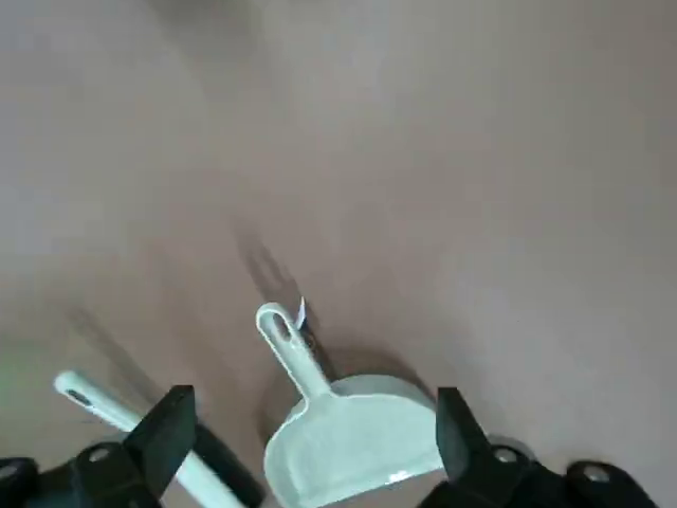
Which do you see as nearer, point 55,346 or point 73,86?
point 73,86

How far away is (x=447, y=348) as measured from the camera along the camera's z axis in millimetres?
473

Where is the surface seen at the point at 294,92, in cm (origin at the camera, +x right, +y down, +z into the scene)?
(-4.8, -17.6, 43.0)

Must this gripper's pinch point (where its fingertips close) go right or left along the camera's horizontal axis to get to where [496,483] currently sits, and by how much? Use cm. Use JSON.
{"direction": "right", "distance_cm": 4.1}

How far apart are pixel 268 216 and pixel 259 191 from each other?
0.096ft

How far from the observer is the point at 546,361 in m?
0.47

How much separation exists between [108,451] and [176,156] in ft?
1.35

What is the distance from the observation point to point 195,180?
45.8 centimetres

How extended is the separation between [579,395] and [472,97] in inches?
14.00

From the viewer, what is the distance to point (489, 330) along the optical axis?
0.46 meters

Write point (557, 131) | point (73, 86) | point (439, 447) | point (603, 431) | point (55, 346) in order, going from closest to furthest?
point (439, 447) → point (557, 131) → point (73, 86) → point (603, 431) → point (55, 346)

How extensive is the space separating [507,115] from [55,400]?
64.6cm

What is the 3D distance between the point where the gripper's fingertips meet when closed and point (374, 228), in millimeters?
312

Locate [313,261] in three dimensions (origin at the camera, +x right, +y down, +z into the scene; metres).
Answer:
(-0.030, 0.002, 0.465)

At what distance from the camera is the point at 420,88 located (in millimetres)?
419

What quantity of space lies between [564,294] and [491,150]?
178mm

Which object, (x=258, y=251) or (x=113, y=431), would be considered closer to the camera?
(x=258, y=251)

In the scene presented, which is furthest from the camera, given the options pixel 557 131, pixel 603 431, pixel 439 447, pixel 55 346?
pixel 55 346

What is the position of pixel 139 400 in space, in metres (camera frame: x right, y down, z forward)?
(-0.257, 0.180, 0.521)

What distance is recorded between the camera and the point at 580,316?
0.45 meters

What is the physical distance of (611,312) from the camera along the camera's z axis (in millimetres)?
448

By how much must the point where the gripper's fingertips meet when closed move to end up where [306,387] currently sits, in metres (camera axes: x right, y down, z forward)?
(-0.028, 0.087, 0.285)

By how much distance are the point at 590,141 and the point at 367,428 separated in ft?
1.32

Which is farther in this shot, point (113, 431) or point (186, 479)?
point (113, 431)

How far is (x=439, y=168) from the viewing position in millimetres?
433

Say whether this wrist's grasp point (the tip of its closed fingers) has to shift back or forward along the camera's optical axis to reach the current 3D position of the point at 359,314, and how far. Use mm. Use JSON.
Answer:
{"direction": "forward", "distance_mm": 318}

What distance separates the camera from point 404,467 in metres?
0.51
